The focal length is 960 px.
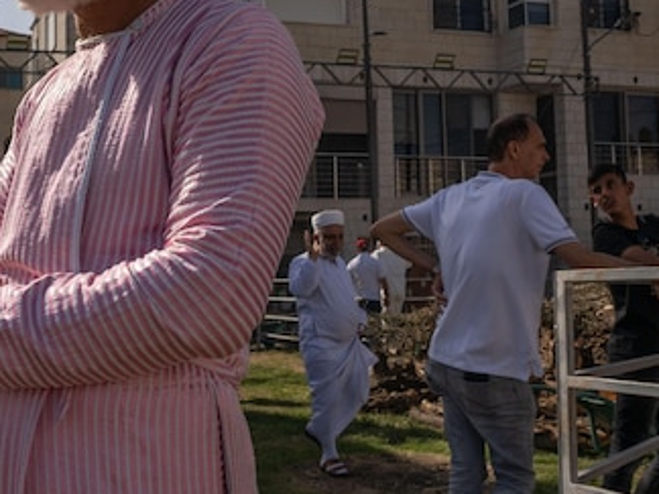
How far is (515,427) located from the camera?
4.60 meters

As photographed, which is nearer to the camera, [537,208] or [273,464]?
[537,208]

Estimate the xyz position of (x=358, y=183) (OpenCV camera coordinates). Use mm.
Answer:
(724, -1759, 27085)

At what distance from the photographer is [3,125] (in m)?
33.6

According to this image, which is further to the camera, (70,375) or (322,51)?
(322,51)

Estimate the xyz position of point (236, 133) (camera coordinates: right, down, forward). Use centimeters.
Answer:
(-12, -15, 121)

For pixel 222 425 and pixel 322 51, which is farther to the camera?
pixel 322 51

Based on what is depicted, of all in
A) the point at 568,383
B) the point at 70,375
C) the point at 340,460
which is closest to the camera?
the point at 70,375

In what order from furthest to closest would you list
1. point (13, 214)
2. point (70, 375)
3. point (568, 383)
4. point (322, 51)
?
point (322, 51), point (568, 383), point (13, 214), point (70, 375)

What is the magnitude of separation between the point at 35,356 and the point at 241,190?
320mm

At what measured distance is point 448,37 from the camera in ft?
90.9

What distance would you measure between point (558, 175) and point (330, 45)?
7.23 metres

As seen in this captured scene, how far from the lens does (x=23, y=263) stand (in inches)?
53.4

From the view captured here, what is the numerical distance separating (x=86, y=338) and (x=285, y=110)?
1.35ft

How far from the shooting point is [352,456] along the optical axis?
27.9 ft

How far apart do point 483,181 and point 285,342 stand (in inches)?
522

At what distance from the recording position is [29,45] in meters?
31.9

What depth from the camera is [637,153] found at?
95.0ft

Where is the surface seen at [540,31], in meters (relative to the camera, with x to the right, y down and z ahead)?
(5.60, -5.93, 27.64)

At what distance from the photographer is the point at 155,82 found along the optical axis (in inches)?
52.4

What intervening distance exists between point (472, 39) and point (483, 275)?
24.4m

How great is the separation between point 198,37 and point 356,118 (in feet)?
85.8

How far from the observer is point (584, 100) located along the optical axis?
1092 inches
